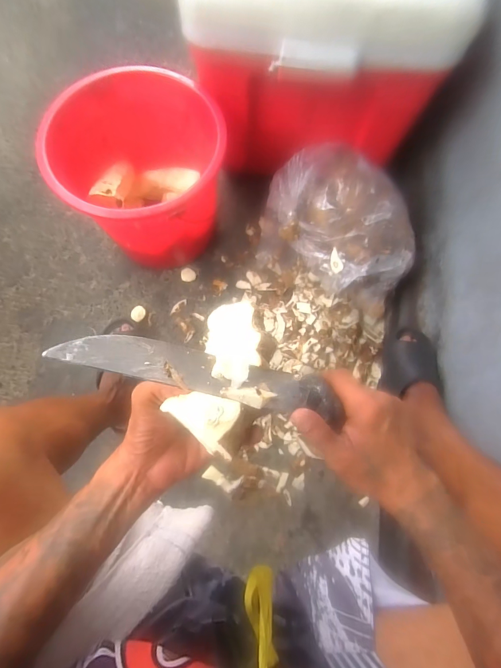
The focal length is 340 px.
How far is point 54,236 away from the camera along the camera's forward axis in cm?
83.4

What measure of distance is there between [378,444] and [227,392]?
0.448 feet

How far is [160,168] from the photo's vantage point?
0.79 m

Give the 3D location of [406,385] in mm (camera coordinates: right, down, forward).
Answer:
(292, 97, 645)

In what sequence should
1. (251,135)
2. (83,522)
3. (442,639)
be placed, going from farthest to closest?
(251,135), (442,639), (83,522)

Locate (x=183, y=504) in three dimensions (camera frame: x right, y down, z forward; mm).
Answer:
(-136, 347, 698)

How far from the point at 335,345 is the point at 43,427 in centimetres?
58.2

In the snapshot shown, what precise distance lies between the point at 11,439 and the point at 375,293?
66.3 cm

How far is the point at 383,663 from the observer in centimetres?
33.4

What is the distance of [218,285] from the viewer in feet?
2.68

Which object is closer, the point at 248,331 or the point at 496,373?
the point at 248,331

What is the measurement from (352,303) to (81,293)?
0.63 m

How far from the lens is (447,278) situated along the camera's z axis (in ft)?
2.27

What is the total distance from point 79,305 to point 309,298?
52.9cm

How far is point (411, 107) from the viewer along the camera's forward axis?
622mm

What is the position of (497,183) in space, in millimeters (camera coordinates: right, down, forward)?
(416, -254, 579)

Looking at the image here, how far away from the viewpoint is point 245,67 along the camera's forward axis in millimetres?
589

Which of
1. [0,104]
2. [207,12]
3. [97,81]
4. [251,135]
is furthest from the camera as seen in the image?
[0,104]

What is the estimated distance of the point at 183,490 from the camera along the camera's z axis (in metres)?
0.70

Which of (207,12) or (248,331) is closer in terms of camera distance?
(248,331)

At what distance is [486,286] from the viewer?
57.9cm

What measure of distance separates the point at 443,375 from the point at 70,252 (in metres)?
0.87

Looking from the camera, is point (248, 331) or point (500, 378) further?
point (500, 378)
